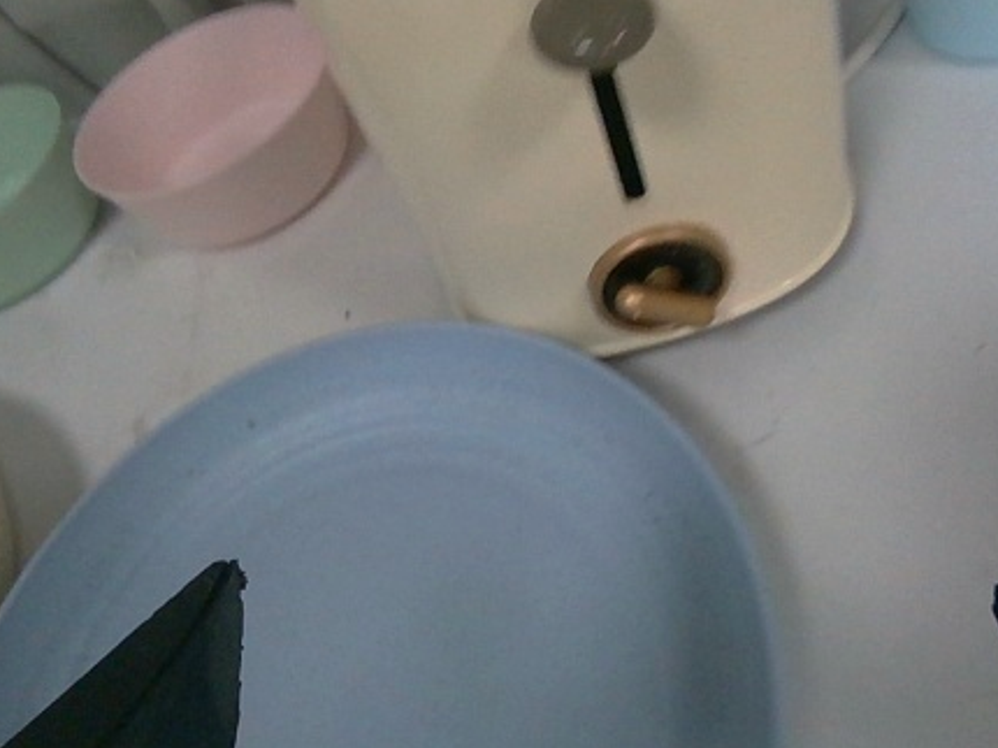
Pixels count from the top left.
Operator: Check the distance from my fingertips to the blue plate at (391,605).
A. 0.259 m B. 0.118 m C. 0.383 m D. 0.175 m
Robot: D
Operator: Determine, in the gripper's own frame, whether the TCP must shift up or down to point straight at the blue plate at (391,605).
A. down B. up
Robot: A
